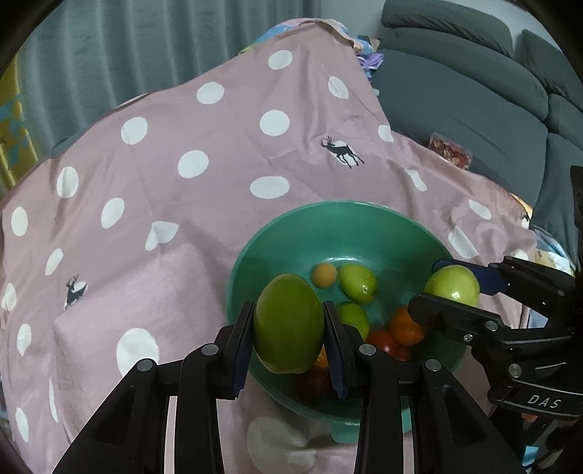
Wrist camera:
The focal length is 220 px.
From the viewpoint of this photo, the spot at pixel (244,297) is 0.183m away.
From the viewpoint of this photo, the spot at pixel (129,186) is 0.370m away.
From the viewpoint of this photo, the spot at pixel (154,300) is 0.234m away.
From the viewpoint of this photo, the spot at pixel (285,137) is 0.451m away.
